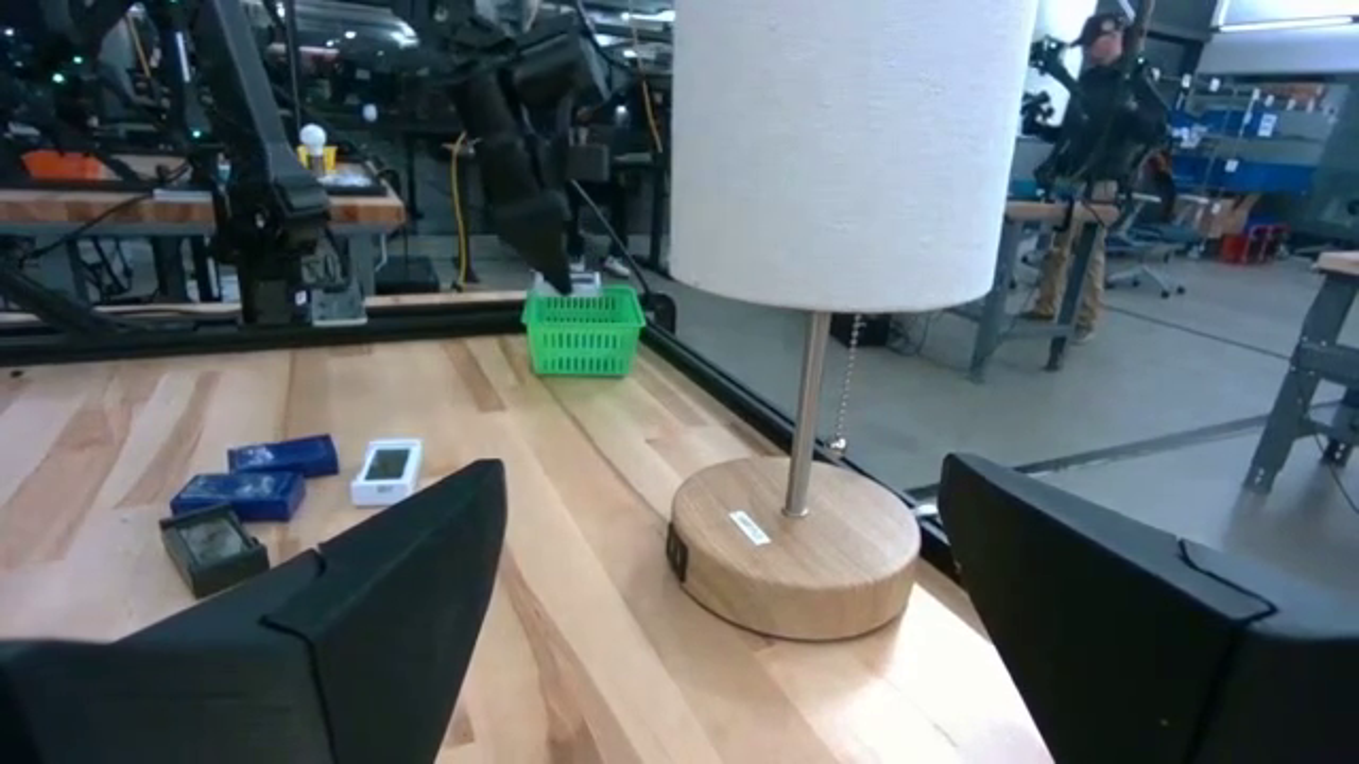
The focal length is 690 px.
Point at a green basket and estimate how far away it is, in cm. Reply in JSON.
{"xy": [582, 327], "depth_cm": 63.7}
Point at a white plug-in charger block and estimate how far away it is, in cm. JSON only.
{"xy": [389, 476], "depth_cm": 43.7}
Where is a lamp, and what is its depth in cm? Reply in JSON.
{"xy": [846, 102], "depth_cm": 25.3}
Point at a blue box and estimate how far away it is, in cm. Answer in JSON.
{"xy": [262, 495], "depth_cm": 40.1}
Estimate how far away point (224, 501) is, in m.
0.392
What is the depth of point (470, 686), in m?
0.303
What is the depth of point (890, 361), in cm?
348.6
